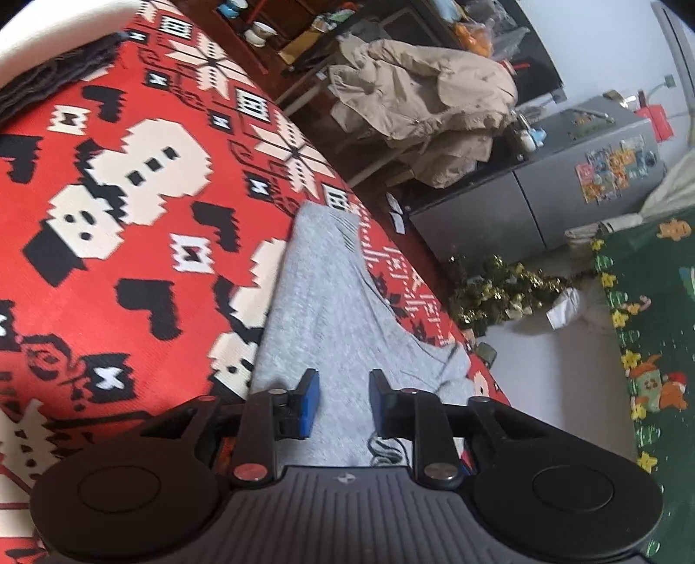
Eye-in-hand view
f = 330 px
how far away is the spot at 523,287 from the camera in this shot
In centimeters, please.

134.8 cm.

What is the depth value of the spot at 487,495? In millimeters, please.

51 mm.

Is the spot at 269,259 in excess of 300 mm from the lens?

Nope.

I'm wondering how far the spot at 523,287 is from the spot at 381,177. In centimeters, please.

87.9 cm.

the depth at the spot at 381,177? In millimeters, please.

1541 mm.

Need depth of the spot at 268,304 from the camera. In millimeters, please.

213 mm.

